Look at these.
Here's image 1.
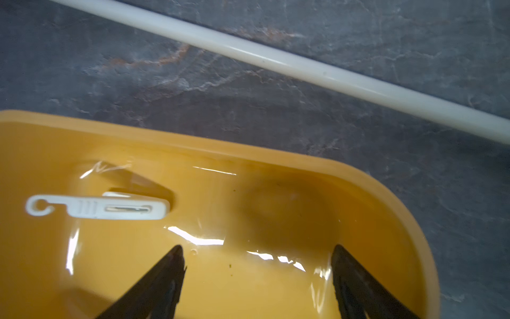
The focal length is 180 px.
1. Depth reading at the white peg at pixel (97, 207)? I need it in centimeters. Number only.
13.3
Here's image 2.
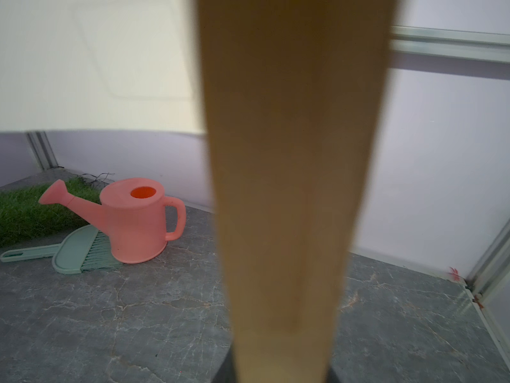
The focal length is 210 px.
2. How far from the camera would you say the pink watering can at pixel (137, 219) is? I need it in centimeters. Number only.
37.3
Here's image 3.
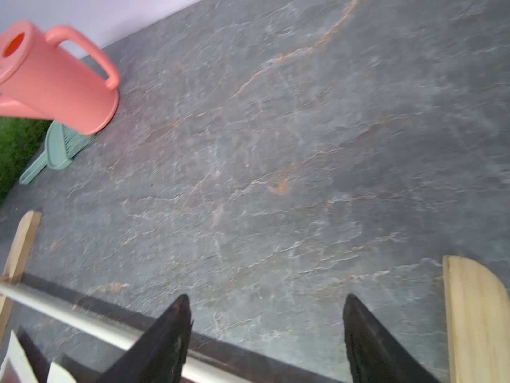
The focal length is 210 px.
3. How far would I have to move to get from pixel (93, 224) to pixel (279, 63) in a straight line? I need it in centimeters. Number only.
33.2
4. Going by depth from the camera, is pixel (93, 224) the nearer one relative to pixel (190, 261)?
no
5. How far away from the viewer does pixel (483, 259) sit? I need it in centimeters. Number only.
14.1
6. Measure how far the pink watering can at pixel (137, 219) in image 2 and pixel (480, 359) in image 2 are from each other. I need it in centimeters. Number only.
57.3
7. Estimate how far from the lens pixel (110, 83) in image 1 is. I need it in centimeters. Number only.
15.5
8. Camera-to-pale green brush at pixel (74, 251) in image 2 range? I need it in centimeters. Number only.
42.7
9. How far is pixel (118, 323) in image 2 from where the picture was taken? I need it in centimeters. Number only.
33.6
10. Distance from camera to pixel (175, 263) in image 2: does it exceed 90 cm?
no
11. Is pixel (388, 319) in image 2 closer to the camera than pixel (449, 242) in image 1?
no
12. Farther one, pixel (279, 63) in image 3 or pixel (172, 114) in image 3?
pixel (172, 114) in image 3
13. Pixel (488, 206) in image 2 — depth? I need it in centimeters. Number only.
35.0
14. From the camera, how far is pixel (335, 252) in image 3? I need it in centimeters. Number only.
18.1
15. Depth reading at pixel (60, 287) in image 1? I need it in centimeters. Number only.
14.8
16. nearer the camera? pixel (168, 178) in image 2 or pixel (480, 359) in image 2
pixel (480, 359) in image 2
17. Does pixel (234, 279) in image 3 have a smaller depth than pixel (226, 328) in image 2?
yes
